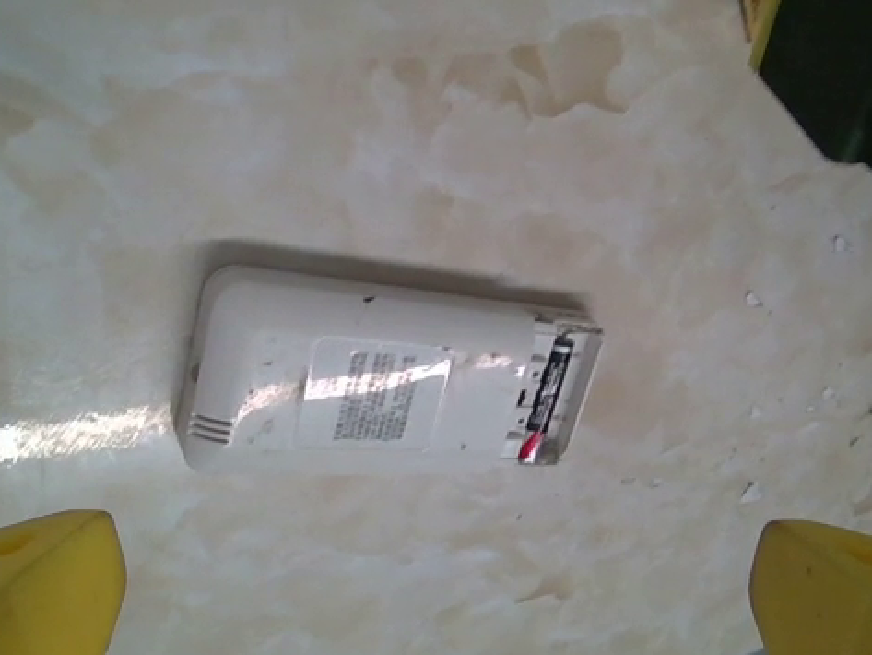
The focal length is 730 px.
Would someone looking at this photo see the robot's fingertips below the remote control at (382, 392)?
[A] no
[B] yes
B
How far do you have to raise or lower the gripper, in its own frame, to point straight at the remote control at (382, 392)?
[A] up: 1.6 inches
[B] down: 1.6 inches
B
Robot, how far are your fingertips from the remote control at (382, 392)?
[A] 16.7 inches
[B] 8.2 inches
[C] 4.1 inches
C
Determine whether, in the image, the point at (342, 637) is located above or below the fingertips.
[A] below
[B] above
A
